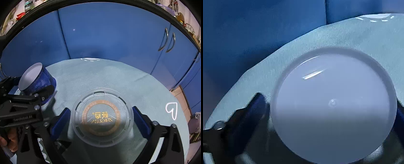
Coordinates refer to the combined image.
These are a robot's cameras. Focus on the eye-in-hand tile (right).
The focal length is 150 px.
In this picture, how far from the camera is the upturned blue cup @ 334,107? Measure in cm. 7.5 cm
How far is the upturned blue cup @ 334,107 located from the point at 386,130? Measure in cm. 3.0 cm
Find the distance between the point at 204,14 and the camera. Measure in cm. 10.3 cm
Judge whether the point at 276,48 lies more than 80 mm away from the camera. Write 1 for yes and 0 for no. 1
